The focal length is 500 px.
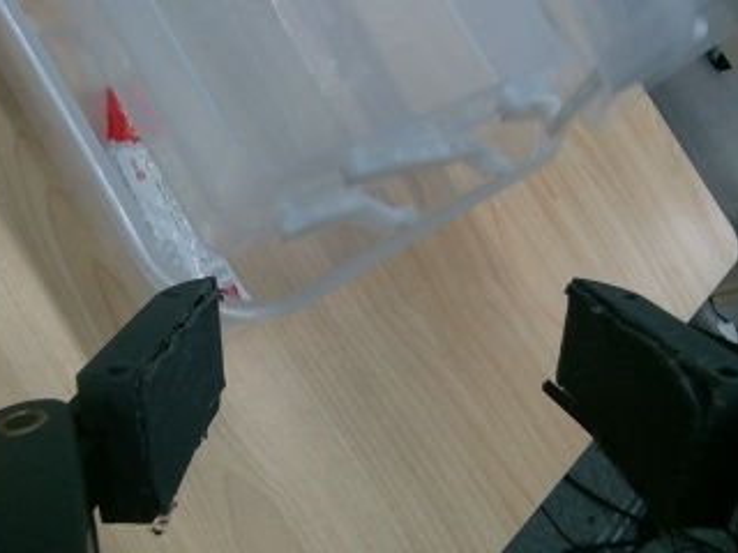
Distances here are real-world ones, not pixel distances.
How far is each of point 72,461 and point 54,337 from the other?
173 millimetres

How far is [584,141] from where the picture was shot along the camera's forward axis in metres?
0.401

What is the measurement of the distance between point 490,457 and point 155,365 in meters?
0.251

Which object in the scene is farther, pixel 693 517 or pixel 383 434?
pixel 383 434

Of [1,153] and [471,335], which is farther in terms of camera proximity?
[471,335]

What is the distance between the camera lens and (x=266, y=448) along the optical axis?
22.7 centimetres

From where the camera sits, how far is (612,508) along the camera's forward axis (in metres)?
1.162

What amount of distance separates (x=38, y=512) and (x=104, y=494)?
0.82 inches

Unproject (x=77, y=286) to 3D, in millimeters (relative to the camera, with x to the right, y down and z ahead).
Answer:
(-125, 4, 208)

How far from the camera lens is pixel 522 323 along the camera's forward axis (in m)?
0.319

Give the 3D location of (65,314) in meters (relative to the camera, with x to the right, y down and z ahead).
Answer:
(-0.126, 0.016, 0.203)

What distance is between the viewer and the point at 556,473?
0.301 meters

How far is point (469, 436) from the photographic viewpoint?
0.279 metres

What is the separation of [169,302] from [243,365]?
0.152 metres

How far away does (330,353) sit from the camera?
0.835 ft

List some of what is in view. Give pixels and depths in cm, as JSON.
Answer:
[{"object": "red-capped tube", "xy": [148, 192], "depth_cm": 20.9}]

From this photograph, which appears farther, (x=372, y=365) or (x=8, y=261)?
(x=372, y=365)

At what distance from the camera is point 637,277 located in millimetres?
383
